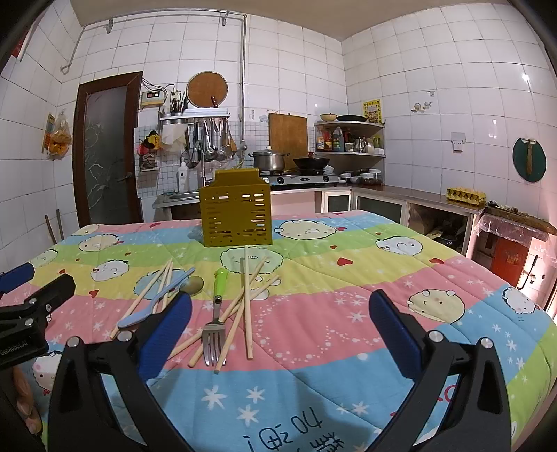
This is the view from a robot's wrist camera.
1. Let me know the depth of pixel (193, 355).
17 cm.
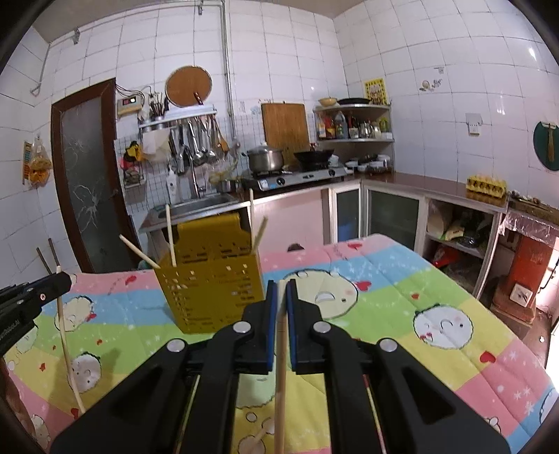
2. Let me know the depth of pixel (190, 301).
28 cm.
